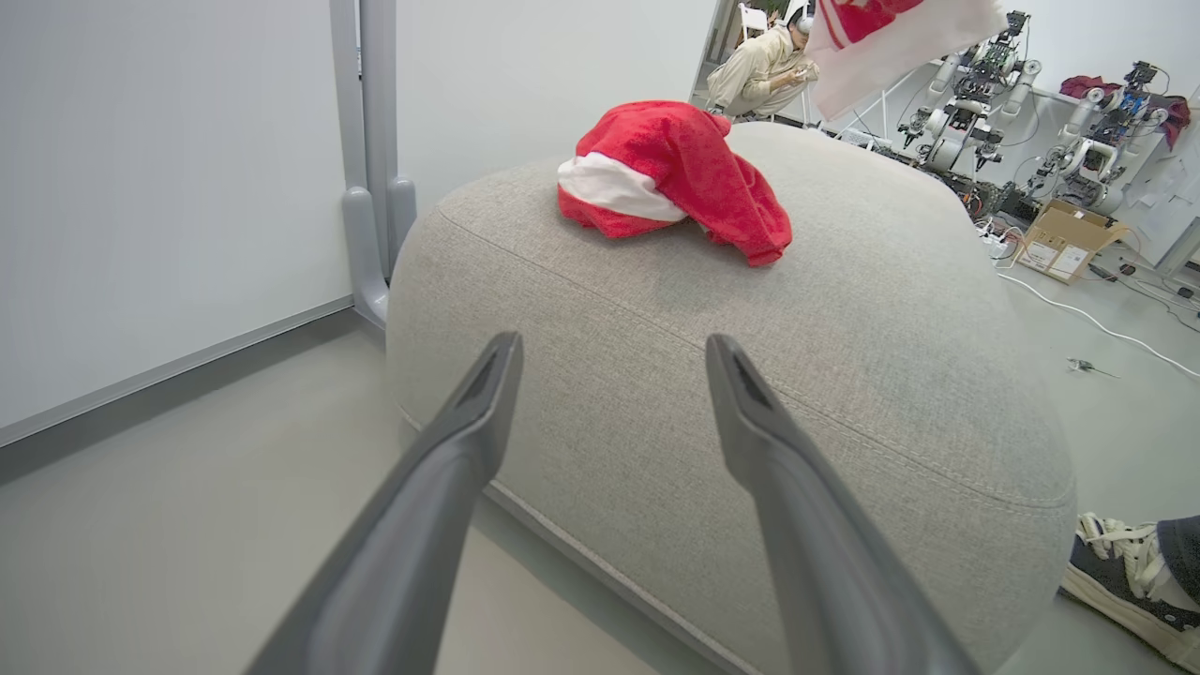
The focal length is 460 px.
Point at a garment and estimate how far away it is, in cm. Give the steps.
Position in the image: (656, 172)
Edge pixels: (577, 155), (774, 196)
Apparent size = sqrt((774 - 577)^2 + (196 - 155)^2) = 201 px
True size: about 15.7 cm
Distance = focal length * true size / apparent size = 460 * 15.7 / 201 = 35.9 cm
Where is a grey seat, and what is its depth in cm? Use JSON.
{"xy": [873, 324], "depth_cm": 32.5}
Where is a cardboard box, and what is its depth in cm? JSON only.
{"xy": [1069, 235], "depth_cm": 186.8}
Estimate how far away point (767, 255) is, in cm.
33.9
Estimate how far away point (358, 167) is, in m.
0.614
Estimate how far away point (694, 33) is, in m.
1.100
